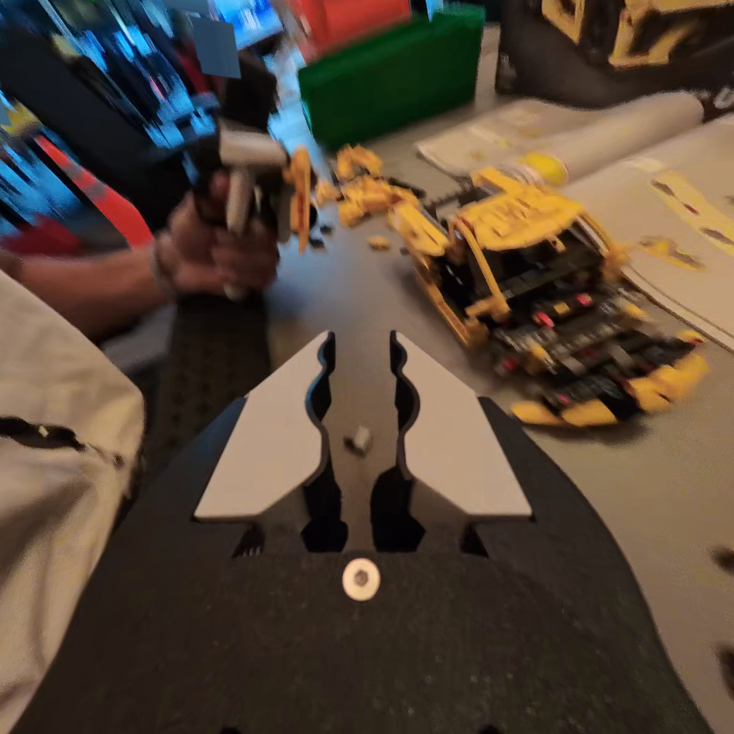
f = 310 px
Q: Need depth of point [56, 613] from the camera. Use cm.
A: I'd estimate 21.6 centimeters.
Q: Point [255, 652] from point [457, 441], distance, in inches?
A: About 2.2 inches apart.
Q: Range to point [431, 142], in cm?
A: Looks like 46.4 centimeters.
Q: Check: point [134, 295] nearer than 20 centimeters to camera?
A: No
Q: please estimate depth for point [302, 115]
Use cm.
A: I'd estimate 74.4 centimeters.
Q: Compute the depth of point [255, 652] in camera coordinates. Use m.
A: Roughly 0.042 meters from the viewpoint.
